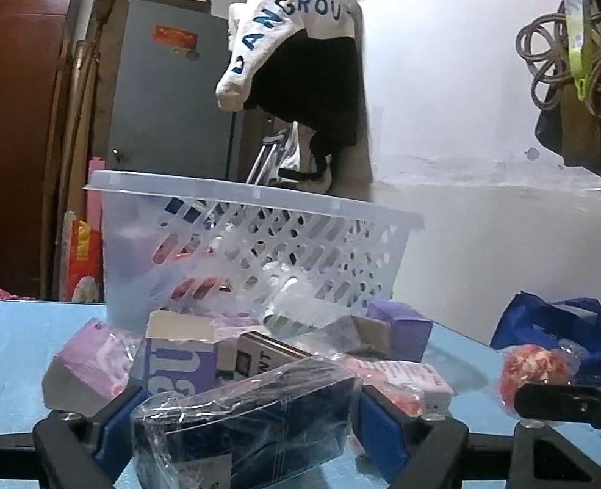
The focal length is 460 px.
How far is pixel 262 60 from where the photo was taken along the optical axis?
1222 mm

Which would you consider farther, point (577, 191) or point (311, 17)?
point (311, 17)

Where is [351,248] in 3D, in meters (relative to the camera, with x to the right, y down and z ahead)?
(0.041, 0.003, 0.366)

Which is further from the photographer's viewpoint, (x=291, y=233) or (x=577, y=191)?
(x=577, y=191)

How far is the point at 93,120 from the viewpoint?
2485 millimetres

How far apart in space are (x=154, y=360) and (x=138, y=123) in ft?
8.457

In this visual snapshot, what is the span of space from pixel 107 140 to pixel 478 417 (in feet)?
8.590

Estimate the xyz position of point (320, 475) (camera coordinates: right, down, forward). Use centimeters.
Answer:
(1.1, 11.0, 19.8)

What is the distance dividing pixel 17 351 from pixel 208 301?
0.147 m

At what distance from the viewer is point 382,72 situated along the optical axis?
137.4 centimetres

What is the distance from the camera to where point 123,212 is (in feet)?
0.954

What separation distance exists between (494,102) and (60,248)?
7.416 feet

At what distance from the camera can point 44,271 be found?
2129 millimetres

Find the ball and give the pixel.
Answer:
[533,374]

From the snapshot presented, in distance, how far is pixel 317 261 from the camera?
356mm

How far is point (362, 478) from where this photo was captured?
198 mm

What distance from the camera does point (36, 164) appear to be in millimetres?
2017

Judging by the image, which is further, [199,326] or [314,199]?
[314,199]
